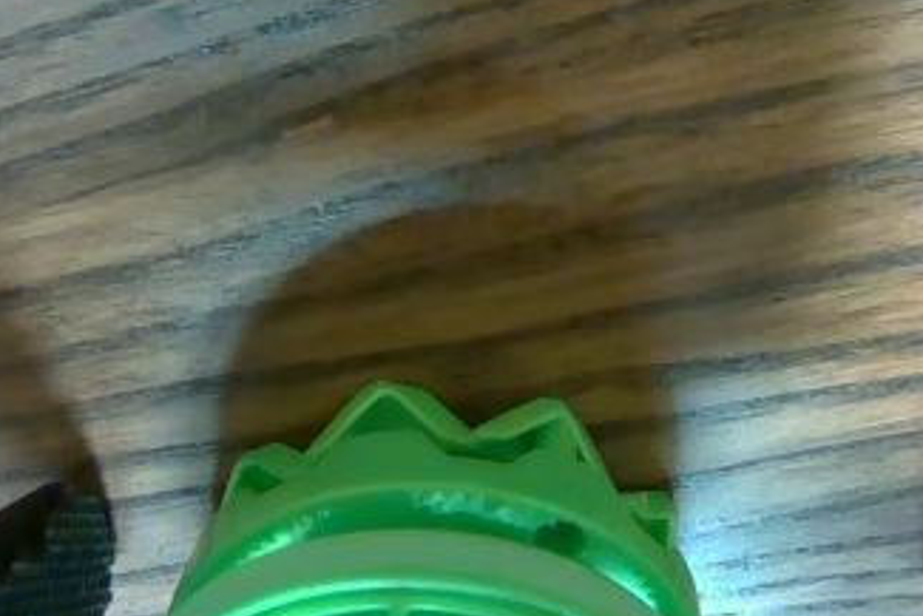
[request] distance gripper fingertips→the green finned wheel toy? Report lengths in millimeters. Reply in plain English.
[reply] The green finned wheel toy is 28mm away.
